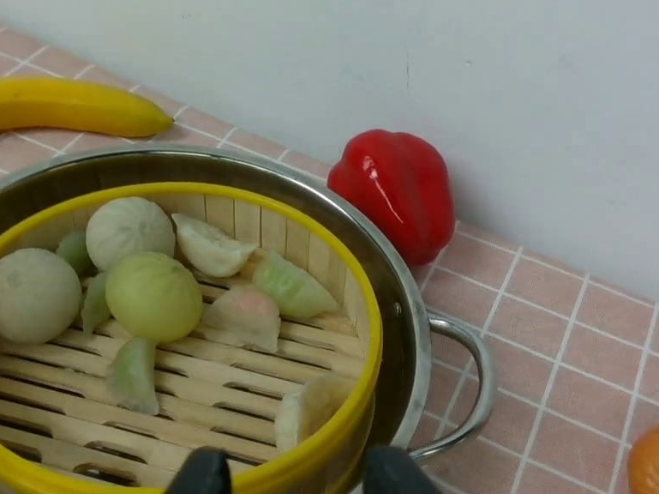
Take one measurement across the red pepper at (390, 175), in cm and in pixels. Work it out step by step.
Physical size ≈ 9.3 cm
Endpoints: (352, 138), (451, 235)
Size in pixels = sqrt((451 - 352)^2 + (235 - 138)^2) = 139 px
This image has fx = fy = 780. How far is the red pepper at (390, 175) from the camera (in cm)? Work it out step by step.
Depth = focal length * physical size / size in pixels = 780 * 9.3 / 139 = 52.2 cm
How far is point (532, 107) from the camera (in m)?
0.509
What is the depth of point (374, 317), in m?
0.400
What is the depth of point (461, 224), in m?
0.581
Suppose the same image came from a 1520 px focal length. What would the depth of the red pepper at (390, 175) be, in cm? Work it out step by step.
Depth = focal length * physical size / size in pixels = 1520 * 9.3 / 139 = 101.7 cm
